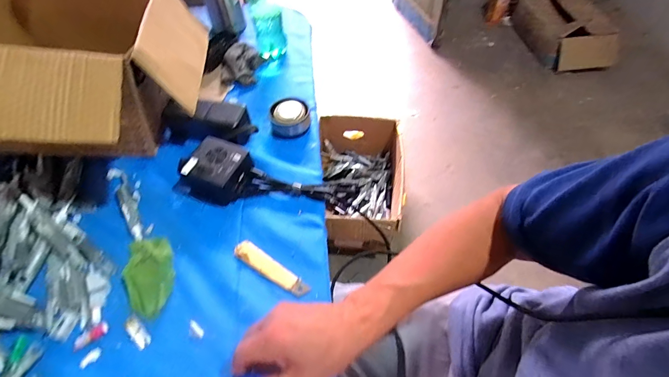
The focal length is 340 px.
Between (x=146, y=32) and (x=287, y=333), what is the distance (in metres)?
0.420

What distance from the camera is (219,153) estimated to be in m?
0.480

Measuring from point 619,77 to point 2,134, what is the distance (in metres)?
2.031

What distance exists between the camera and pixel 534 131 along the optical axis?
135.8 centimetres

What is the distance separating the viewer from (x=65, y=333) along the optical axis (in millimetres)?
377

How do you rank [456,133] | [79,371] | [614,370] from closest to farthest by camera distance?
[614,370]
[79,371]
[456,133]

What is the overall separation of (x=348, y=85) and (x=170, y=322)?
200.0cm

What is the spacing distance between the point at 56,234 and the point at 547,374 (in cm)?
56.2

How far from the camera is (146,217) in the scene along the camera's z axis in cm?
46.8

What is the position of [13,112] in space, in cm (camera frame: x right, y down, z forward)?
(-33.7, -8.0, 35.5)

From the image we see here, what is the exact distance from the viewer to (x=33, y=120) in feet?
1.186

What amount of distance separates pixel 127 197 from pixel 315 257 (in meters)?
0.284

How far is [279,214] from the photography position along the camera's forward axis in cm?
47.5

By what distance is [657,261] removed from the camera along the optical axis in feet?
0.672

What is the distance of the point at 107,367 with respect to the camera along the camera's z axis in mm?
363

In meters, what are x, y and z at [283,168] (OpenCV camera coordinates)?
(-0.078, -0.031, 0.516)

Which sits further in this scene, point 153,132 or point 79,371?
point 153,132

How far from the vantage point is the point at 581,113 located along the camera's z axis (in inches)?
54.90

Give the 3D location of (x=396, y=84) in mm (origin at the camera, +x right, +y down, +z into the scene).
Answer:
(314, -522, 1706)

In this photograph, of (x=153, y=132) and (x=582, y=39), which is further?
(x=582, y=39)

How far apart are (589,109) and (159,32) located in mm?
1623

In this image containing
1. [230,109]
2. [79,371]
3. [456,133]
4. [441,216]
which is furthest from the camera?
[456,133]
